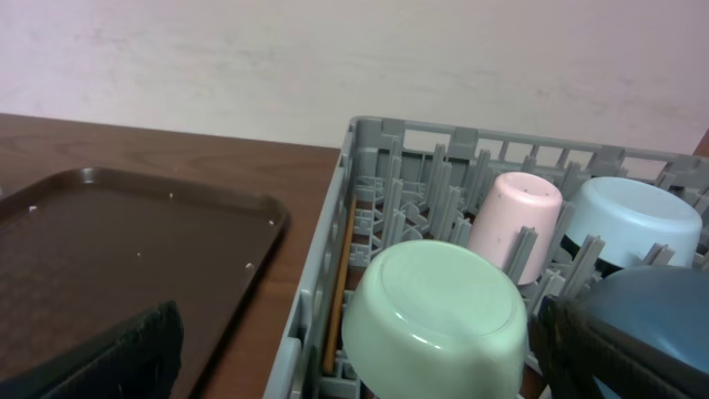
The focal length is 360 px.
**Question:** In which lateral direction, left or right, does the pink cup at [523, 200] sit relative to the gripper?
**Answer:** Right, judging by the image.

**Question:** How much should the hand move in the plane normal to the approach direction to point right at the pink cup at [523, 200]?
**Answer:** It's 14.2 cm right and 5.4 cm down.

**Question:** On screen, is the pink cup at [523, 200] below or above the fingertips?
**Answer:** In the photo, the pink cup at [523, 200] is above the fingertips.

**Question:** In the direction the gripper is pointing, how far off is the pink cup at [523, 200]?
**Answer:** Around 19.9 cm forward.

